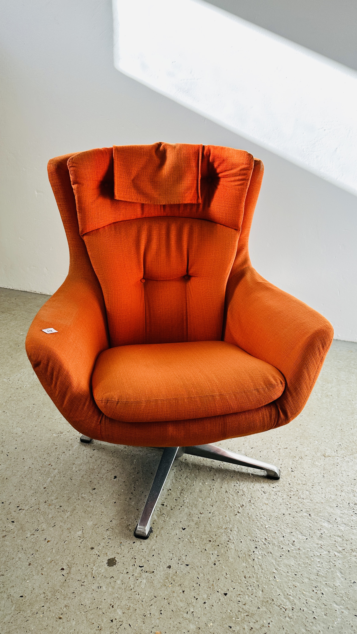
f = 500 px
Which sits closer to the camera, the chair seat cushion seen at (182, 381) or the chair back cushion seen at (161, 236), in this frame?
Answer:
the chair seat cushion
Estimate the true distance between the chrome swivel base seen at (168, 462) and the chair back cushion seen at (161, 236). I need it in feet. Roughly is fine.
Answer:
2 ft
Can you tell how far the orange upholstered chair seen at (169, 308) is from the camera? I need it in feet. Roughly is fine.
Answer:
5 ft
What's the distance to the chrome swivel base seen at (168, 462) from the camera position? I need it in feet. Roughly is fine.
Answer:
5 ft
